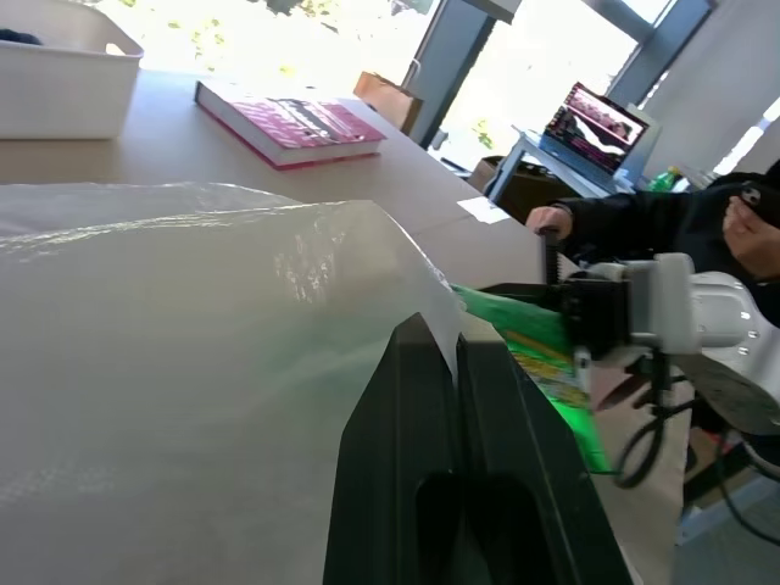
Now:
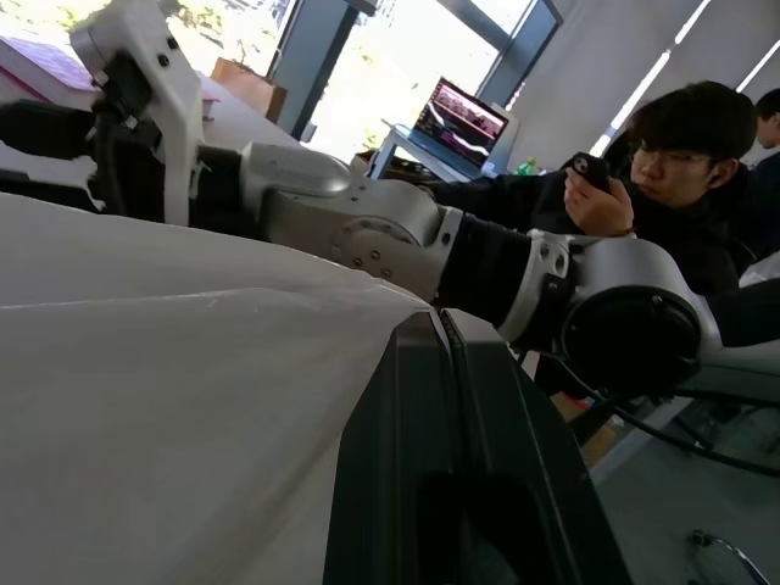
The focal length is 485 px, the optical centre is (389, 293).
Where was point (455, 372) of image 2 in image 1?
on the gripper
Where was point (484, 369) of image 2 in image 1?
on the gripper
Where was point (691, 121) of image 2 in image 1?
out of view
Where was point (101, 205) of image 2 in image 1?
hidden
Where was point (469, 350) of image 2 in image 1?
on the gripper
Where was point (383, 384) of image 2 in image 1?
on the gripper
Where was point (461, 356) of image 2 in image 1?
on the gripper
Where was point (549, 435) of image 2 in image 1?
on the gripper
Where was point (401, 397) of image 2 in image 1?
on the gripper
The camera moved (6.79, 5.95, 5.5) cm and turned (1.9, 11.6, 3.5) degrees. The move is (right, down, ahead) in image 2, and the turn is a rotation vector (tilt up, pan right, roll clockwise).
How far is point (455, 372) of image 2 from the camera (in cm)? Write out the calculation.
In image 1: it moves with the camera, so can't triangulate
Depth ≈ 7.2 cm
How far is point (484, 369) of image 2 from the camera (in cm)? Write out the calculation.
In image 1: it moves with the camera, so can't triangulate
Depth ≈ 7.1 cm
